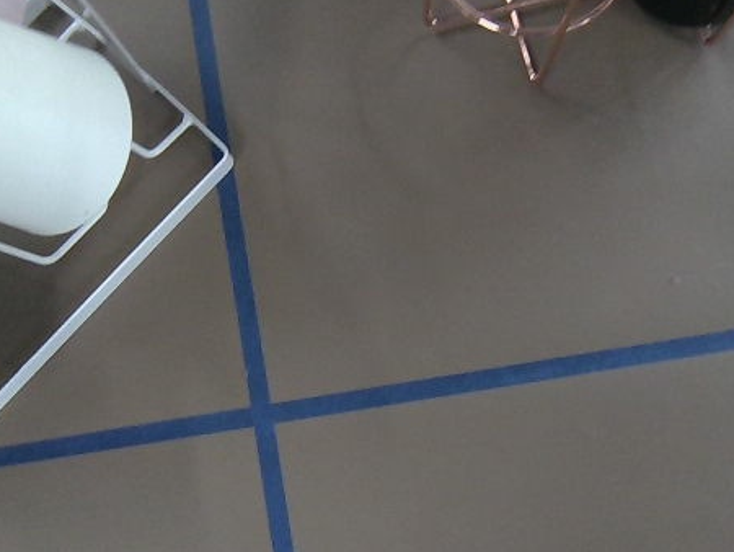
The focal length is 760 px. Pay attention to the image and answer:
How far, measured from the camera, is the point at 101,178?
283 mm

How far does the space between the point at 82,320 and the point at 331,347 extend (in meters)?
0.124

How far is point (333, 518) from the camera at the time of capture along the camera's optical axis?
0.351 metres

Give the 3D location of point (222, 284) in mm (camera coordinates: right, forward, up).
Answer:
(-71, 372, -4)

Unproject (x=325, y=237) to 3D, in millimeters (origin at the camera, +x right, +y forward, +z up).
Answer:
(-20, 374, 19)

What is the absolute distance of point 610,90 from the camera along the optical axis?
38.2 cm

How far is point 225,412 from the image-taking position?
0.361 m

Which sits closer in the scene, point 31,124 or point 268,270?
point 31,124

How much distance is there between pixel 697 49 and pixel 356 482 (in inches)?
10.62

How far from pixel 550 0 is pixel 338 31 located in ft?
0.351

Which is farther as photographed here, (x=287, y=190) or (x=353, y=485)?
(x=287, y=190)

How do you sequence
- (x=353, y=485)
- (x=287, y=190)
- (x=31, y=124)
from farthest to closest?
1. (x=287, y=190)
2. (x=353, y=485)
3. (x=31, y=124)

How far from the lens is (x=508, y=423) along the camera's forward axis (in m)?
0.356

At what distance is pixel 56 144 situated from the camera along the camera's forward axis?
263 millimetres

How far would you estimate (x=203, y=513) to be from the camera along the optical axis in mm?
354

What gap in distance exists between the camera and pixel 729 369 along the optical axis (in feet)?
1.171

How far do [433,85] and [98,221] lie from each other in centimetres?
17.9

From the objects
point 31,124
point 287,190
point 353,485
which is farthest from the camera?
point 287,190

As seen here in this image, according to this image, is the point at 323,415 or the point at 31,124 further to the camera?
the point at 323,415

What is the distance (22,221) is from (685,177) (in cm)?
29.8

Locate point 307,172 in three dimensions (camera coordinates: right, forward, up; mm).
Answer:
(-30, 380, 51)

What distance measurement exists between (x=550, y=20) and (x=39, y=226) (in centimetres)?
26.1

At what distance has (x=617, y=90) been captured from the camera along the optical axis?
38.2 centimetres
